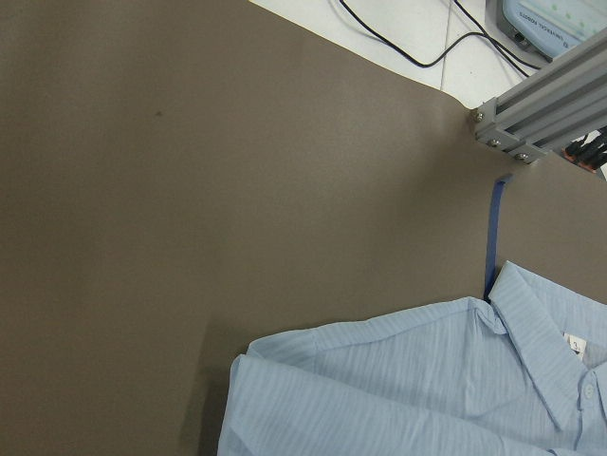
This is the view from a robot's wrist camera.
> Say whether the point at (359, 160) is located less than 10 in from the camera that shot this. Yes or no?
no
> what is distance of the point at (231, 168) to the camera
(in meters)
0.293 m
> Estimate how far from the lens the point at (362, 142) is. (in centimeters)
34.1 cm
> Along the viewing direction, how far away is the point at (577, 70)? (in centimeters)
30.1 cm
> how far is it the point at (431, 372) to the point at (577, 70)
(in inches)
9.1 in
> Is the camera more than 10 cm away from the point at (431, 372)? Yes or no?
yes
